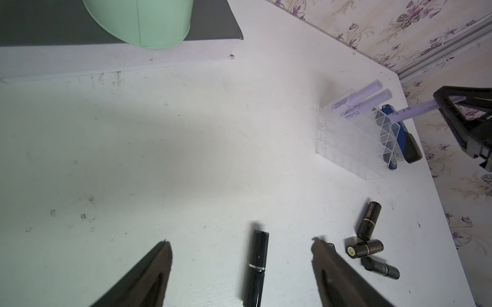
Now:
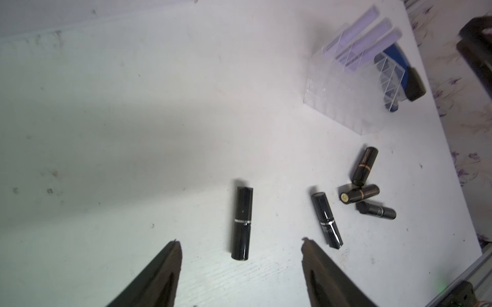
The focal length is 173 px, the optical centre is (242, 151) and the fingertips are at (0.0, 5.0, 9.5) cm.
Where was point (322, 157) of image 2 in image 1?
[330, 207]
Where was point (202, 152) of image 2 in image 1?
[224, 191]
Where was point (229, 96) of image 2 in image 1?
[252, 141]
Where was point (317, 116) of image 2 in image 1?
[328, 166]
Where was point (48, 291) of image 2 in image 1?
out of view
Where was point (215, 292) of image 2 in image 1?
out of view
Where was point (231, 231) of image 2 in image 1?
[245, 276]
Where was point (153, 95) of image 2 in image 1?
[188, 133]
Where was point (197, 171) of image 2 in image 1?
[218, 210]
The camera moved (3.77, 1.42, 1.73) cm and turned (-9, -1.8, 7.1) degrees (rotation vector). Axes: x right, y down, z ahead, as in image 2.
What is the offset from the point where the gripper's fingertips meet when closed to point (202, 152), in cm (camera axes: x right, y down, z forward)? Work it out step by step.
Match in image 1: (224, 191)
Lens distortion: small
Without the rotation = (224, 191) rotated by (9, 1.8, -7.1) degrees = (233, 165)
Parallax in x = 233 − 202 = 31 px
Pixels from centre = 233 − 242 = -9 px
Depth = (focal length × move right − pixels from centre × move ahead) / parallax = (173 × 3.77 − (-9) × 1.73) / 31 = (652.21 − (-15.57)) / 31 = 667.78 / 31 = 21.5 cm
Right of the camera = (x − centre x) × depth / focal length = (202 − 242) × 21.5 / 173 = -5.0 cm
Down from the camera = (y − centre y) × depth / focal length = (152 − 151) × 21.5 / 173 = 0.1 cm
Offset = (right, down, depth) − fingertips = (-5.0, 0.1, 21.5) − (0.0, 5.0, 9.5) = (-5.0, -4.9, 12.0) cm
Between the fingers? no
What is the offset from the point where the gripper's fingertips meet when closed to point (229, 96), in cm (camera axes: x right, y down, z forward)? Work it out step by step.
Match in image 1: (252, 141)
Lens distortion: small
Without the rotation = (252, 141) rotated by (9, 1.8, -7.1) degrees = (255, 112)
Parallax in x = 255 − 229 = 26 px
Pixels from centre = 255 − 242 = 13 px
Depth = (focal length × move right − pixels from centre × move ahead) / parallax = (173 × 3.77 − 13 × 1.73) / 26 = (652.21 − 22.49) / 26 = 629.72 / 26 = 24.2 cm
Right of the camera ≈ -1.9 cm
Down from the camera ≈ -7.2 cm
Offset = (right, down, depth) − fingertips = (-1.9, -7.2, 24.2) − (0.0, 5.0, 9.5) = (-1.9, -12.2, 14.7) cm
Between the fingers? no
